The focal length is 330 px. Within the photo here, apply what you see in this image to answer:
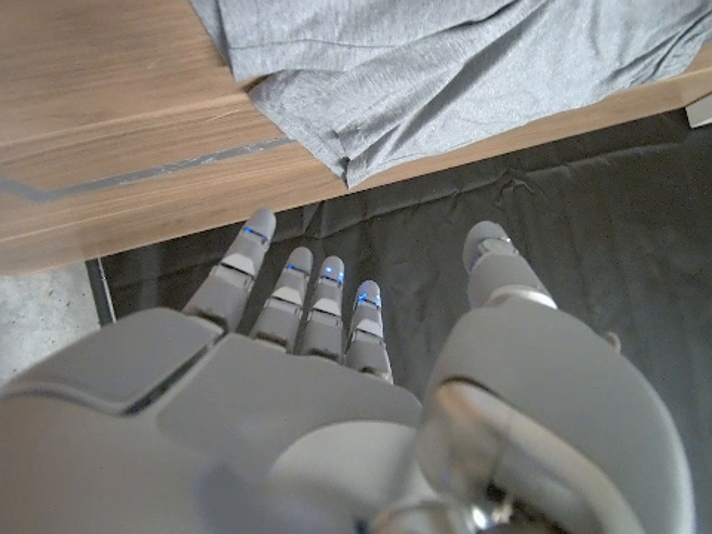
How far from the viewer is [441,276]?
61.1cm

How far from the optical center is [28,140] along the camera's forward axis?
0.23 m

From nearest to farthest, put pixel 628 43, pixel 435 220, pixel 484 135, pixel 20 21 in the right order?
pixel 20 21 < pixel 628 43 < pixel 484 135 < pixel 435 220

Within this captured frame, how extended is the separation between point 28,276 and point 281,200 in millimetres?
416

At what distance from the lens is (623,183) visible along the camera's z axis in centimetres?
68.9

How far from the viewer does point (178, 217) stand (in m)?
0.48

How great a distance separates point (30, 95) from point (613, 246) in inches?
33.83

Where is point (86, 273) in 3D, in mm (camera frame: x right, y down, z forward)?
(-461, 11, 558)

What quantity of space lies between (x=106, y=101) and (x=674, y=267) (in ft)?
3.12

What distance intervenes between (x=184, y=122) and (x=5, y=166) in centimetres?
13.8

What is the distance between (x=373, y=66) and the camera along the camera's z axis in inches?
9.17

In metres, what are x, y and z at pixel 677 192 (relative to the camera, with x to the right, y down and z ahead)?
(0.677, -0.145, 0.704)

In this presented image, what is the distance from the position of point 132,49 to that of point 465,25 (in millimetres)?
205

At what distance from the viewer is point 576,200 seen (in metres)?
0.67

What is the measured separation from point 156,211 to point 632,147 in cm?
90.0

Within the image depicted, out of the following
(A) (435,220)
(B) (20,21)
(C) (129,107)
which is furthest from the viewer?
(A) (435,220)

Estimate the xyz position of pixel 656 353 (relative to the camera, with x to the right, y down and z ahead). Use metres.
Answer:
(0.603, 0.162, 0.662)

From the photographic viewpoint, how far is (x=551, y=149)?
0.67 meters

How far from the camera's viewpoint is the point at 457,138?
0.46m

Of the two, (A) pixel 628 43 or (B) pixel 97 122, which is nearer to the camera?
(B) pixel 97 122

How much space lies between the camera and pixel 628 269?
2.197 ft

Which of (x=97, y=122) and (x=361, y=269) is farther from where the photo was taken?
(x=361, y=269)

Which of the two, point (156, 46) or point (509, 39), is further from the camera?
point (509, 39)
